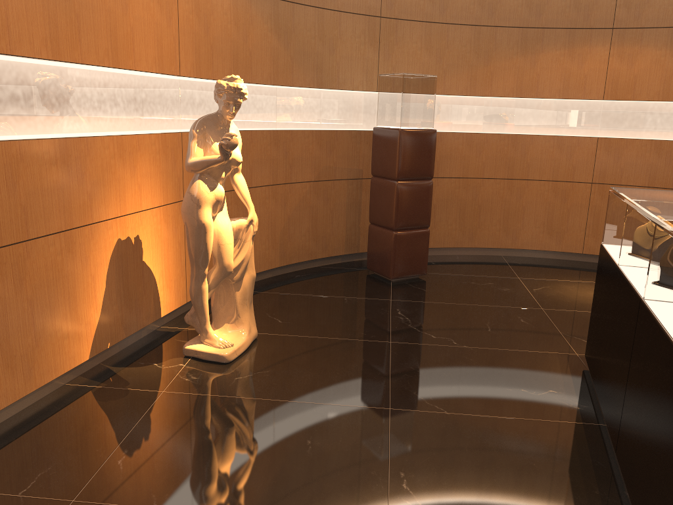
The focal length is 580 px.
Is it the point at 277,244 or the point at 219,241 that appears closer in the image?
the point at 219,241

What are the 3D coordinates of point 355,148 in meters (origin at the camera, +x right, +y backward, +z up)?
(0.21, -6.22, 1.10)

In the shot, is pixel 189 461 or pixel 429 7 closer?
pixel 189 461

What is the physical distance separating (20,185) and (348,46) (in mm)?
3832

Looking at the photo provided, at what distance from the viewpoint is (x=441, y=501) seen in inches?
100

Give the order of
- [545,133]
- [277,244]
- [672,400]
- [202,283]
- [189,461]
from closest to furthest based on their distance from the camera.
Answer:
[672,400], [189,461], [202,283], [277,244], [545,133]

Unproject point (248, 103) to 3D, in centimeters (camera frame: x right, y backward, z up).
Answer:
(-77, -515, 131)

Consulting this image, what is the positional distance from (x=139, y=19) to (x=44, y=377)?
7.49ft

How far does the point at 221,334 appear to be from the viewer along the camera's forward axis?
13.4 feet

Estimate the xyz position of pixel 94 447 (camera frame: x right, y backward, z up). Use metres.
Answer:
(-1.19, -2.86, -0.96)

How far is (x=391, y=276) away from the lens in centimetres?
577

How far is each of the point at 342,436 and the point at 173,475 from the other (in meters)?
0.86

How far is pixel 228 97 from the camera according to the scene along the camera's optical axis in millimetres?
3564

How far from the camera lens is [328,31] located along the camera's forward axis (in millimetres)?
5719

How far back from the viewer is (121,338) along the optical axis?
12.8 feet

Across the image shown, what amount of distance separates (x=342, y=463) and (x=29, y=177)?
7.04ft

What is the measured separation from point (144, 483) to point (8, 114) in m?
1.88

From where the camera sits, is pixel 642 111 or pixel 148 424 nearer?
pixel 148 424

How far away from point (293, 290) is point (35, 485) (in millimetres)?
3105

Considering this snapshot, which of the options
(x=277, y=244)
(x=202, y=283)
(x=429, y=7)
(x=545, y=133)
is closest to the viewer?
(x=202, y=283)

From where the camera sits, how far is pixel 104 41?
345 cm

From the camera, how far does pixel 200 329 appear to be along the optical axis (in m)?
3.98

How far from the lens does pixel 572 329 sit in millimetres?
4667
